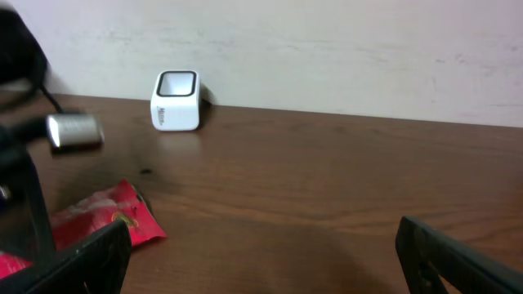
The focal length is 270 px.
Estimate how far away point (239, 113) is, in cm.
58.4
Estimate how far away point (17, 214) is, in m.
0.202
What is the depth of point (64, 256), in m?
0.068
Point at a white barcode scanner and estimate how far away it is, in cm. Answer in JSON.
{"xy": [175, 100], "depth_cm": 47.8}
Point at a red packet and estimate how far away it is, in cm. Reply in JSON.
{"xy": [115, 203], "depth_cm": 30.2}
